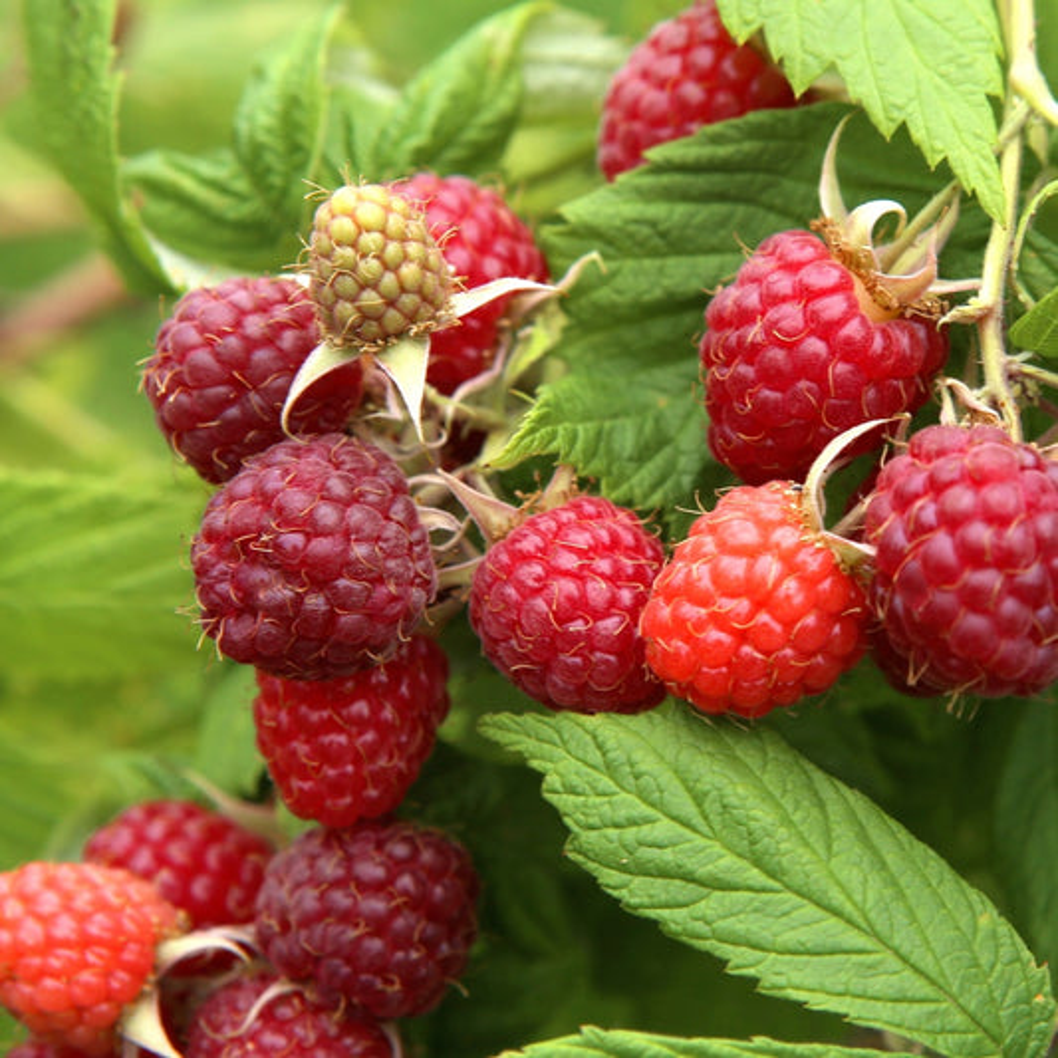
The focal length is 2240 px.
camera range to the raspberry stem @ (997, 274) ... 18.1 centimeters
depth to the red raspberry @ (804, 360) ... 18.2 centimeters
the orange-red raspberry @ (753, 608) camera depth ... 17.7 centimeters
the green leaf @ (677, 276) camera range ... 20.6 centimeters
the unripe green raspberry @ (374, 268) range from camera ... 17.9 centimeters
